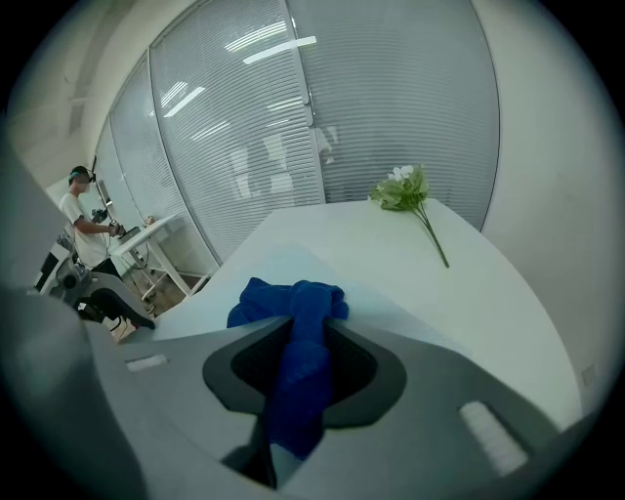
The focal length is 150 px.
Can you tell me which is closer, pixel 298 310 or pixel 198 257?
pixel 298 310

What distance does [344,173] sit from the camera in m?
0.696

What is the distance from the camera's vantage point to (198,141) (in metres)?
0.703

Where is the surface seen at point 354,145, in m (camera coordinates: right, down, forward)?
(0.207, -0.477, 0.613)

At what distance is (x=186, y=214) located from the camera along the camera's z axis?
1.072 metres

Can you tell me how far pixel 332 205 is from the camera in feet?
1.547

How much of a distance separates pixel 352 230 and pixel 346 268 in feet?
0.385

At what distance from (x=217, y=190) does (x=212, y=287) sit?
923mm

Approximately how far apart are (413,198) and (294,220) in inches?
12.84

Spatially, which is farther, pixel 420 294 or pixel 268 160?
pixel 268 160

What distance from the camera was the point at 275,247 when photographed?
1.058ft

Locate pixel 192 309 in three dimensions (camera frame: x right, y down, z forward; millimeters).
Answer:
(-205, 111, 203)

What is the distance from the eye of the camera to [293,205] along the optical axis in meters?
0.856

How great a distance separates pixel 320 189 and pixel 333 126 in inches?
12.67

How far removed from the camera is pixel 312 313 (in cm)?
10.5

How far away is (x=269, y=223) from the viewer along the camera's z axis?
452 mm

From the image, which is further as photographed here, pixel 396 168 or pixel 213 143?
pixel 213 143

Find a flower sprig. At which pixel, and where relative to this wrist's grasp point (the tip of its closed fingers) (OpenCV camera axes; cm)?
(408, 191), offset (24.2, -18.1, 19.7)
